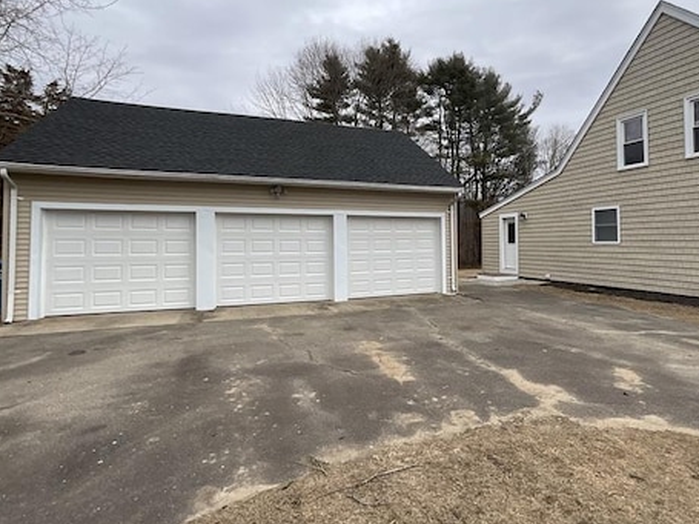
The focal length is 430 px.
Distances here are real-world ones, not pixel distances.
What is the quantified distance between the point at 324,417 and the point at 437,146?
2076 cm

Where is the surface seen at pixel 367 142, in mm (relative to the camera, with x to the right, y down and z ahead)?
(548, -3447, 12013)

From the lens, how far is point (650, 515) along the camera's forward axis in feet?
7.08

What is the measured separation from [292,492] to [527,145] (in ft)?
77.6

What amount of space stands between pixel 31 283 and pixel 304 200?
16.9ft

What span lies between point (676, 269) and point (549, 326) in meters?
4.64

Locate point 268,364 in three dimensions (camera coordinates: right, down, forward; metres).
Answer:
(-0.93, 1.18, 5.21)

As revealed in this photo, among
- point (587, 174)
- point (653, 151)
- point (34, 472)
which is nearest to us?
point (34, 472)

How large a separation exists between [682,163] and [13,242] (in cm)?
1347

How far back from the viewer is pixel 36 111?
46.3ft

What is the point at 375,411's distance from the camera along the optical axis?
3.75 meters

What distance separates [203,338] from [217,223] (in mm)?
3241

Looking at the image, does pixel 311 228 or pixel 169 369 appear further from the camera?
pixel 311 228

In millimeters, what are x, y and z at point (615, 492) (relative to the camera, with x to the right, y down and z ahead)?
(1499, 1291, 2371)

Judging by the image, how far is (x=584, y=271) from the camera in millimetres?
11520

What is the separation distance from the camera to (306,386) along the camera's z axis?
4435mm

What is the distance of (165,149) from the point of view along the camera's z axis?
9.28m

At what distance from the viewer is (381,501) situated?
242cm

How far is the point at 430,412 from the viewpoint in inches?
144

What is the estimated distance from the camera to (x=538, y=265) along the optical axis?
524 inches

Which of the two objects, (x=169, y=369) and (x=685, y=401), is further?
(x=169, y=369)

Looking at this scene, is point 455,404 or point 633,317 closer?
point 455,404

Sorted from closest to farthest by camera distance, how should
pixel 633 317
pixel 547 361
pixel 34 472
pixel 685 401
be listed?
pixel 34 472 → pixel 685 401 → pixel 547 361 → pixel 633 317
